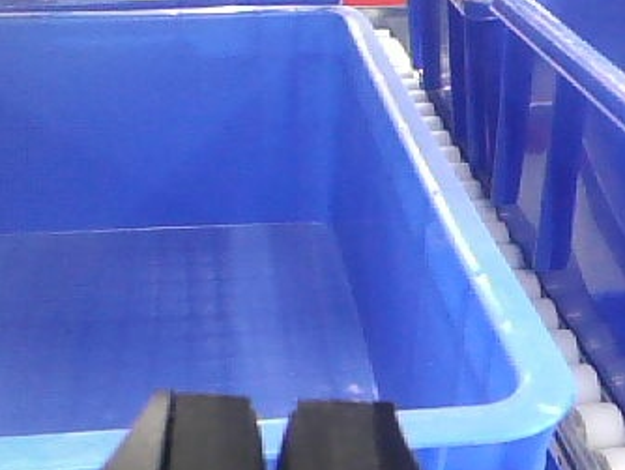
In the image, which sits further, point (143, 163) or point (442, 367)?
point (143, 163)

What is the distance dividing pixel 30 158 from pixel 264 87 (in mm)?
165

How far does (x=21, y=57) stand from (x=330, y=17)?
199 millimetres

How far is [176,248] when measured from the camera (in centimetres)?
62.4

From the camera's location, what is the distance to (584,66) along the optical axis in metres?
0.501

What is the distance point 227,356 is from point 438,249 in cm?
20.2

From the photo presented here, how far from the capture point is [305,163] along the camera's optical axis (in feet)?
2.079

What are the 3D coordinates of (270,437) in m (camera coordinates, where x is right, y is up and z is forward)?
(-0.011, -0.052, 0.237)

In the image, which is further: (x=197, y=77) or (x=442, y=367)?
(x=197, y=77)

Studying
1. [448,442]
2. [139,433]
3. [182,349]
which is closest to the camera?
[139,433]

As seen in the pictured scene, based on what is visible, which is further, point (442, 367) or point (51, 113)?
point (51, 113)

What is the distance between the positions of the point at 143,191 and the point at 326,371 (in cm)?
20.4

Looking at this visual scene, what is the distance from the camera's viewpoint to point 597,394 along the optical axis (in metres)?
0.528

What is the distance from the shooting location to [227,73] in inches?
23.83

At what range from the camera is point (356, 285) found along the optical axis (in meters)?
0.561

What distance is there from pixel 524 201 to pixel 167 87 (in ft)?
0.836

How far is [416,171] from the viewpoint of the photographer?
1.298 feet

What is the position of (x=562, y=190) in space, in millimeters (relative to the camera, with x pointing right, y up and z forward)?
(147, 26, 561)

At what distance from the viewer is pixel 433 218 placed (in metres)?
0.365

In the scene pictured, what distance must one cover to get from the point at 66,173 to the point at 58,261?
6.1 cm

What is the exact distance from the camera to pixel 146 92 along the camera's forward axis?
60.5cm

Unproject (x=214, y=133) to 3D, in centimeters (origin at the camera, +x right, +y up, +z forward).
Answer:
(-6.7, 6.8, 62.1)

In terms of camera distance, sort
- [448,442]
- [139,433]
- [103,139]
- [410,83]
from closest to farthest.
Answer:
1. [139,433]
2. [448,442]
3. [103,139]
4. [410,83]
